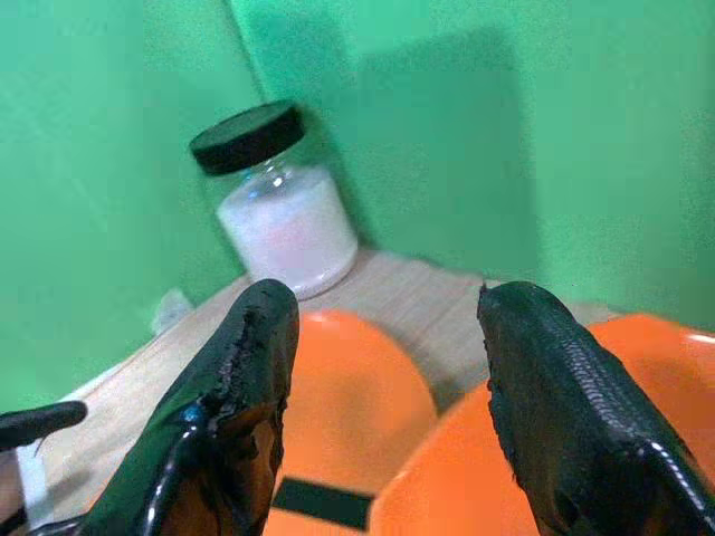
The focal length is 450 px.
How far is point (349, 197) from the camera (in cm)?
42.3
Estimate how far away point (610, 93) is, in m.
0.204
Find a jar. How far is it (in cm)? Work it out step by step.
Location: (272, 190)
Endpoints: (225, 230), (332, 176)
Size in pixels = √((332 - 225)² + (230 - 176)²) = 120 px
Real size ≈ 10.7 cm
Distance from the camera = focal length · real size / size in pixels = 450 · 10.7 / 120 = 40.1 cm
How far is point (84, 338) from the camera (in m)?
0.424
